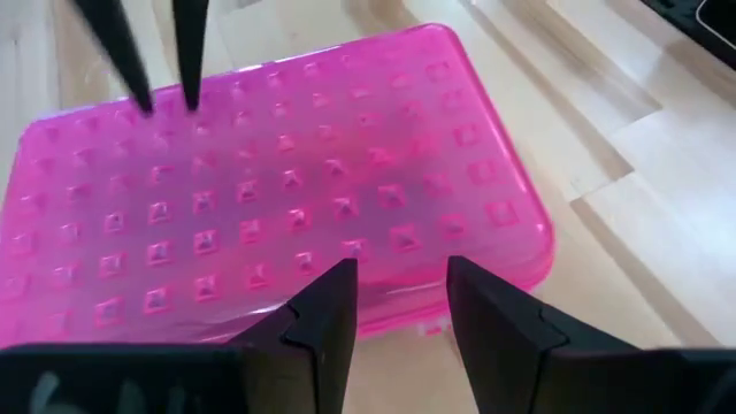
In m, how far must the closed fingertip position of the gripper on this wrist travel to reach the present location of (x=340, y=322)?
0.04

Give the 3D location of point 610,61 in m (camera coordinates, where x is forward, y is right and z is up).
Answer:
(0.236, 0.154, 0.096)

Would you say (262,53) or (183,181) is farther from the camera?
(262,53)

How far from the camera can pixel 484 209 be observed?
0.13 metres

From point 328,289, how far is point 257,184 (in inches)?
2.76

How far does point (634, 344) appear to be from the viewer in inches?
6.41

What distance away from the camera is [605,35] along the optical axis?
0.25 metres

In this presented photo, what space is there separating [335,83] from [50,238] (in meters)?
0.12

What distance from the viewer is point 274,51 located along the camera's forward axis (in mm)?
268

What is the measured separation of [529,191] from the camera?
0.425 feet

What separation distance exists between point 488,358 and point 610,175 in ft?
0.56

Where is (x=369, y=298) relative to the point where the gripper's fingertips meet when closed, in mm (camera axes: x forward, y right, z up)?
(11, -10, -9)

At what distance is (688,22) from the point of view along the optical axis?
238 millimetres

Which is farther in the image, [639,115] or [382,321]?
[639,115]

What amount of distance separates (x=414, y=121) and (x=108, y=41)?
0.11 meters

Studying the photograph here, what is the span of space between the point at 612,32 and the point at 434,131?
7.71 inches

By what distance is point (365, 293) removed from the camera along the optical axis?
12.1 cm

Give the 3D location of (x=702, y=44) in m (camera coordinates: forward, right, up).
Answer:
(0.234, 0.210, 0.106)

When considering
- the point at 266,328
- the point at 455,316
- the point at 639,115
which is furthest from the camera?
the point at 639,115

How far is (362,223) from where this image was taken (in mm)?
128

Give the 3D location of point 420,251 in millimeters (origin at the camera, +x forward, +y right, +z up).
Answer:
(123, 16, -13)

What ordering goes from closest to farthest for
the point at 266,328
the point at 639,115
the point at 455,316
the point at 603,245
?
1. the point at 266,328
2. the point at 455,316
3. the point at 603,245
4. the point at 639,115

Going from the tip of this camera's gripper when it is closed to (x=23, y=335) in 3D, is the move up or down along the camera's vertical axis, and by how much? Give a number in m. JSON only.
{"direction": "down", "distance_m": 0.022}

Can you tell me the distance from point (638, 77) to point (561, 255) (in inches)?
5.30

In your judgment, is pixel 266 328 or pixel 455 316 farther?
pixel 455 316

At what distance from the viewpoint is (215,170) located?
14.2 centimetres

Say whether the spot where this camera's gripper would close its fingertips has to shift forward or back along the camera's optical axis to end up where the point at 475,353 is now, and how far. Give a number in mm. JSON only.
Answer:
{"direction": "back", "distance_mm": 25}
